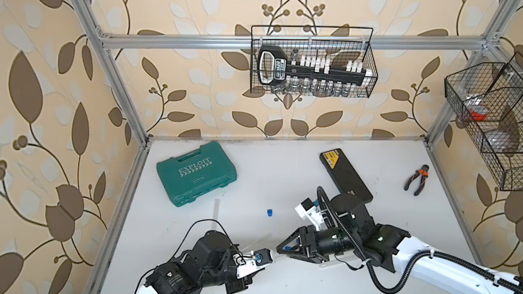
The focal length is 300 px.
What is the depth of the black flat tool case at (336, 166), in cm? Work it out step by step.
Edge pixels: (325, 150), (347, 181)
True span ≈ 14.6 cm
Apparent span = sqrt((347 - 325)^2 + (181 - 150)^2) = 38 px
Distance = focal length * true span / apparent span = 300 * 14.6 / 38 = 115.3 cm
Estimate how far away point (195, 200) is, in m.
1.037
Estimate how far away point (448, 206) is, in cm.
103.5
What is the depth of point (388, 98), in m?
1.113
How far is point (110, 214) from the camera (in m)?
1.061
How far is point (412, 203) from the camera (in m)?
1.041
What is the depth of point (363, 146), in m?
1.207
